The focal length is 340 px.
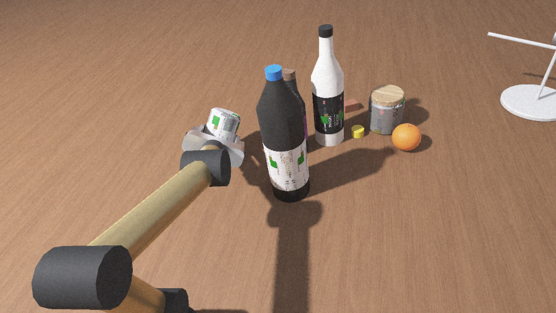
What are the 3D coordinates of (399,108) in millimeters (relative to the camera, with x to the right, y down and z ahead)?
(300, -117, 850)

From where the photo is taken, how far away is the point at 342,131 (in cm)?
89.2

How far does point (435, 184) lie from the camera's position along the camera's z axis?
0.763 meters

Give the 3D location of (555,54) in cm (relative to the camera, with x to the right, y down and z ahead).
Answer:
(66.2, -24.3, 82.3)

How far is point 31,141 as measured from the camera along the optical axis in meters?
1.099

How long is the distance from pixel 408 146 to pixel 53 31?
77.69 inches

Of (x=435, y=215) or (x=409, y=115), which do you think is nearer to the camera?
(x=435, y=215)

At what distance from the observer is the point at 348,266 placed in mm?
645

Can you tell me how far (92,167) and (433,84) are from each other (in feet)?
3.373

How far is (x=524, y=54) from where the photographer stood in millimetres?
1102

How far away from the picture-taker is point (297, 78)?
1.176 m

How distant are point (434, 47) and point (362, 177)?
0.691 meters

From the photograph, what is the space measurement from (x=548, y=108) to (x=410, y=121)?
0.336m

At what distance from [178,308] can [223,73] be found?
3.056ft

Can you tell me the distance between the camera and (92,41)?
5.559 ft

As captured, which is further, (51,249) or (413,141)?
(413,141)

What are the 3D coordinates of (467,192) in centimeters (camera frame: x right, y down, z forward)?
(40.5, 7.6, 73.6)

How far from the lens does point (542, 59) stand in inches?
42.07

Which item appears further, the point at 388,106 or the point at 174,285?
the point at 388,106

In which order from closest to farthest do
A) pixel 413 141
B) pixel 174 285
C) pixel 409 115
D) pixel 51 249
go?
1. pixel 51 249
2. pixel 174 285
3. pixel 413 141
4. pixel 409 115

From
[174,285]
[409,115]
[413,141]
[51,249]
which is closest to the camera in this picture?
[51,249]

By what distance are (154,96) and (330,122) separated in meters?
0.684

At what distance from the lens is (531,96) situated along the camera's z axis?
0.922m
